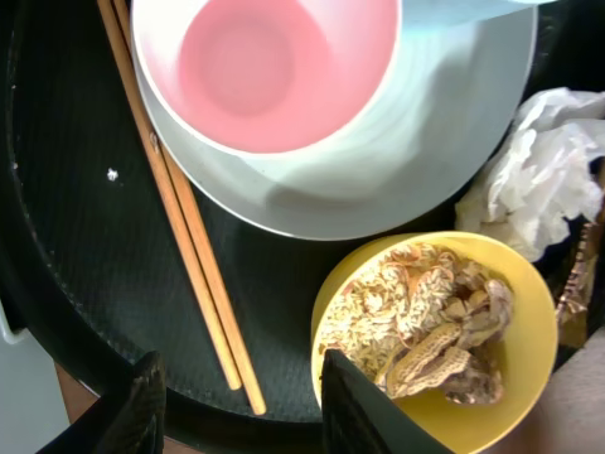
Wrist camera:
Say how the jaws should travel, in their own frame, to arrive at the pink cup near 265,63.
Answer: Right 10 mm, then up 57 mm, then forward 140 mm.
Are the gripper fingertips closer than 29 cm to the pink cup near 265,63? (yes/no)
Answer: Yes.
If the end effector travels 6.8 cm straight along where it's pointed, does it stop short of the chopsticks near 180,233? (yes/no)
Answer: Yes.
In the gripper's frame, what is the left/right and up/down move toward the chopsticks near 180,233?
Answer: Left 33 mm, then down 23 mm.
